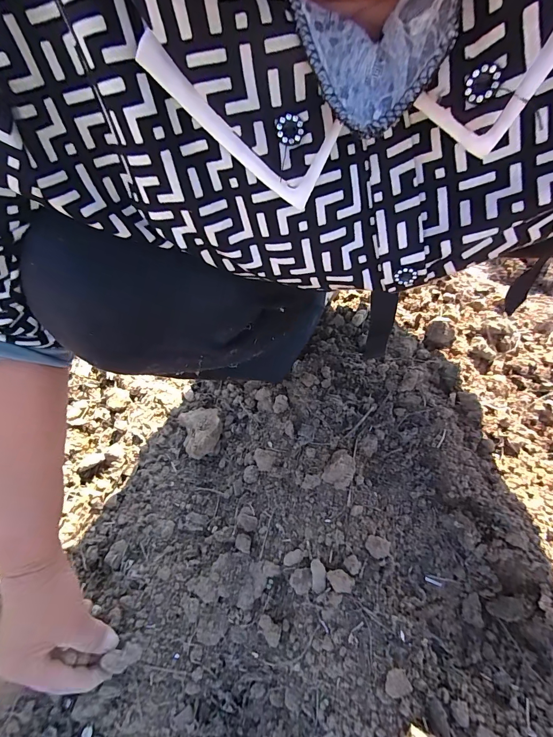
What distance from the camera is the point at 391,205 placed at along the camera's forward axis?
17.6 cm

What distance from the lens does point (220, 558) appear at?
0.403 metres

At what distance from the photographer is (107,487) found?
479 millimetres

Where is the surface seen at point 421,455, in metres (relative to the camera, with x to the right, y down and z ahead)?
(0.190, 0.114, 0.452)

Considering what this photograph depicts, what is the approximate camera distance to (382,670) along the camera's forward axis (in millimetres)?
311

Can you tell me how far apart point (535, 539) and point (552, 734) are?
0.496 feet

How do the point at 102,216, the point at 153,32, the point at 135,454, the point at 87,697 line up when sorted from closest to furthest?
the point at 153,32 → the point at 102,216 → the point at 87,697 → the point at 135,454

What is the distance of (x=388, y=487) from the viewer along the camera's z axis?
43.7 centimetres

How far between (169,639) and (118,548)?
0.119m

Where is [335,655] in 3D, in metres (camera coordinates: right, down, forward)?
(0.056, 0.270, 0.325)

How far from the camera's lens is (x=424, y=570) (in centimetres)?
38.4

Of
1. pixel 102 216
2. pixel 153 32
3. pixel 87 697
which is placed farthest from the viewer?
pixel 87 697

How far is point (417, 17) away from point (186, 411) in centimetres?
50.8

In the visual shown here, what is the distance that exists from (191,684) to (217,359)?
1.096 ft

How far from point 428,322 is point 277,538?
1.344 ft

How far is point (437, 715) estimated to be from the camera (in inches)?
11.28

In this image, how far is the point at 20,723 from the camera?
1.074 ft

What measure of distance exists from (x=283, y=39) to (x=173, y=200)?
78mm

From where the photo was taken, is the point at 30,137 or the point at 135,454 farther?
the point at 135,454

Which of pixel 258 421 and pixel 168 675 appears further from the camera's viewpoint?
pixel 258 421

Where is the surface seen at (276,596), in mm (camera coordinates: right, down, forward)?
(0, 247, 375)

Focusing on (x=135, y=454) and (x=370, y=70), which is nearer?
(x=370, y=70)

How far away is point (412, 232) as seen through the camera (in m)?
0.178
